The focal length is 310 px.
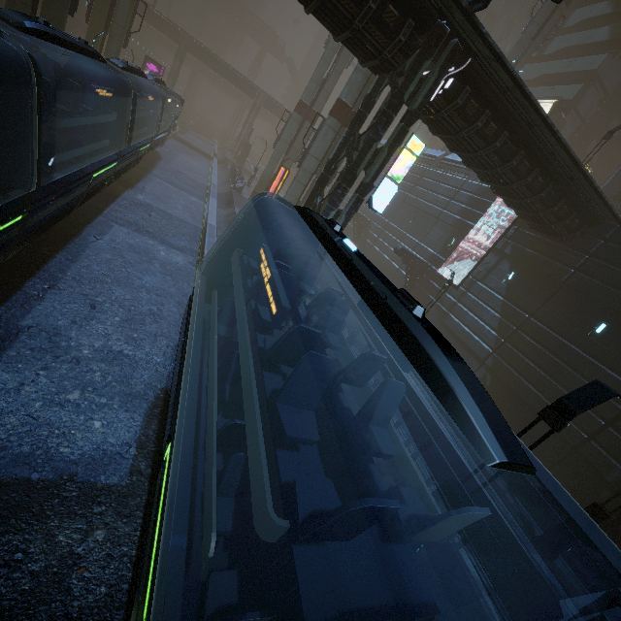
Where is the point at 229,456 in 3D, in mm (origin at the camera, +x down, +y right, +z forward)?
(2416, -1340, 5137)

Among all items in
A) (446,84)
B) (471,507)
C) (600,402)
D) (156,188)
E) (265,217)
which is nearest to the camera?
(471,507)

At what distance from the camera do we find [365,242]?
3472 cm

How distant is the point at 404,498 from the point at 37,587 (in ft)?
18.4

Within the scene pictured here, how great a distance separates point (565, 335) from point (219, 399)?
18.3 meters

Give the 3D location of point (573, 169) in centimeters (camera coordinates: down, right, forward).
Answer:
(-639, 1192, 1405)

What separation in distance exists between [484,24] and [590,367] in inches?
2672

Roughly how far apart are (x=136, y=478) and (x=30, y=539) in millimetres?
1754

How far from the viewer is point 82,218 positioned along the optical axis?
13.6m

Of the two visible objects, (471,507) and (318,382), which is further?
(318,382)

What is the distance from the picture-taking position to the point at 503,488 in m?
12.5

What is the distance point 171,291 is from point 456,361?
12.3 meters

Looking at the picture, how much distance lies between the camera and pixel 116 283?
11281mm

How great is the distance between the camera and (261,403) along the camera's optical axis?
658 cm

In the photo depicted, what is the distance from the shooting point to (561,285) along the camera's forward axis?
56.3 feet

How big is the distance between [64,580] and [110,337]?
5.89 metres

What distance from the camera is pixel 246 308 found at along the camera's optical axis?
9.10 metres

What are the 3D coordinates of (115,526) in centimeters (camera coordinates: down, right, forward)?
(395, -356, 568)

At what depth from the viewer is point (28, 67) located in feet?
19.6

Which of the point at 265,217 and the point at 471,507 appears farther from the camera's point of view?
the point at 265,217

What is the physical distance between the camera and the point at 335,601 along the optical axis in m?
2.59

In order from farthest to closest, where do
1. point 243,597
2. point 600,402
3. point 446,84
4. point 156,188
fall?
point 156,188 > point 446,84 > point 600,402 > point 243,597

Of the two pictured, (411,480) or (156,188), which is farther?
(156,188)
